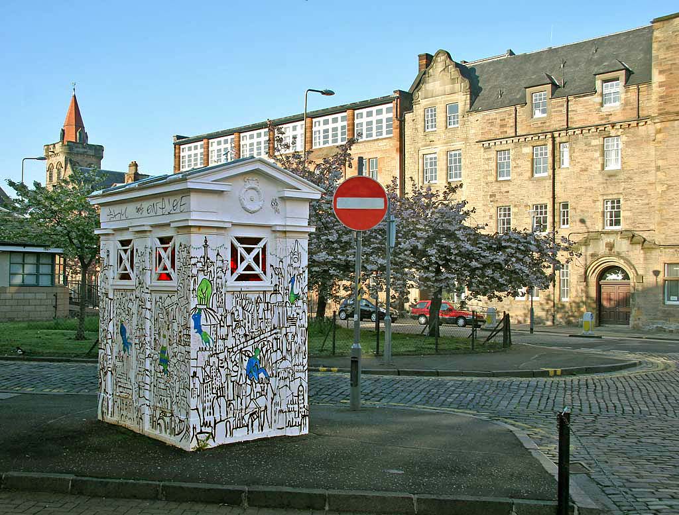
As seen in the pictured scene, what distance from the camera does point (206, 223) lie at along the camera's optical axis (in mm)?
7137

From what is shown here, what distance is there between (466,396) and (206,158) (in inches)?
2211

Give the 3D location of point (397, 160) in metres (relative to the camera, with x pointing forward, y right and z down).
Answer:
(49.44, 4.08, -6.81)

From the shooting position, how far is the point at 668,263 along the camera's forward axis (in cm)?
3594

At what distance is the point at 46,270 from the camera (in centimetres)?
3303

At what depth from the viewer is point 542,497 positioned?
5.98 meters

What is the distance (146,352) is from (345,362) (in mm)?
9356

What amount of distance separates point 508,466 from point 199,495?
118 inches

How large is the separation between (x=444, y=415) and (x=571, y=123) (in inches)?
1352

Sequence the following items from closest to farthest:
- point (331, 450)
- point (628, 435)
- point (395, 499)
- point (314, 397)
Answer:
1. point (395, 499)
2. point (331, 450)
3. point (628, 435)
4. point (314, 397)

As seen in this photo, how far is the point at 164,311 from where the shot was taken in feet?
24.6

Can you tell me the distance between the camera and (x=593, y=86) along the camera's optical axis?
39.9m

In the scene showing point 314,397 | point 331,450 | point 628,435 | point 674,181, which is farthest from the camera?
point 674,181

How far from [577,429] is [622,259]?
30636 mm

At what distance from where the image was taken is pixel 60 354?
1719 centimetres

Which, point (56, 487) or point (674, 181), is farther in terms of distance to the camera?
point (674, 181)

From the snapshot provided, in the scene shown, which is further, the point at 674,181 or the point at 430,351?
the point at 674,181

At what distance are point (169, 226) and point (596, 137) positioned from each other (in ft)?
119

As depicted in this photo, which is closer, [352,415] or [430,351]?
[352,415]

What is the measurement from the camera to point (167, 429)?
24.4ft

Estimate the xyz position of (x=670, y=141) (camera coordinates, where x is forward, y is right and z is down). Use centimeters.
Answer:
(3600, 1697, -595)

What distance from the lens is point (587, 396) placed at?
12.6m

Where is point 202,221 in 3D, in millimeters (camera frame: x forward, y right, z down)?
(7109, -1385, -369)
